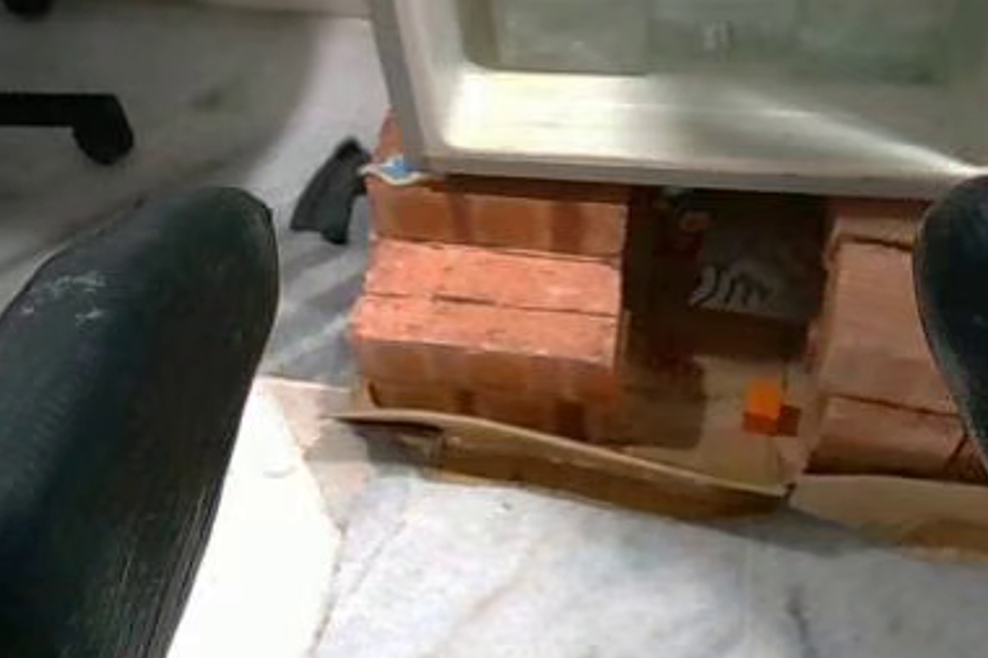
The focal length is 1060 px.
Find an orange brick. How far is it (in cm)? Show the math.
Location: (864, 435)
Opposite edges: (821, 432), (955, 451)
Apparent span = sqrt((955 - 821)^2 + (451 - 432)^2) = 135 px
Physical span ≈ 9.2 cm
Distance from the camera = focal length * physical span / apparent span = 1060 * 9.2 / 135 = 72.2 cm
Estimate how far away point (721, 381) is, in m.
0.89
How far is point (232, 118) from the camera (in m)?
1.14
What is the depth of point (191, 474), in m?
0.08
